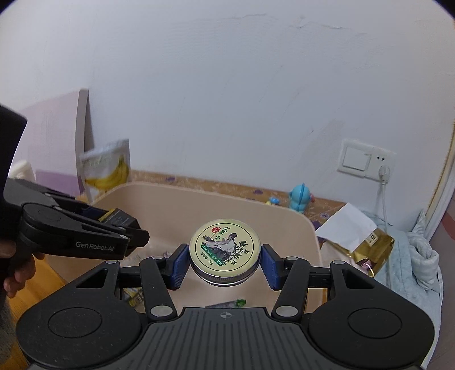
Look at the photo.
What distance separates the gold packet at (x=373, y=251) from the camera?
27.7 cm
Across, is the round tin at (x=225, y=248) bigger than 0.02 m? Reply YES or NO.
YES
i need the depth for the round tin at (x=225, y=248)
12.5 cm
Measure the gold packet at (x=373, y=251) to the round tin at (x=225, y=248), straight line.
29.0 cm
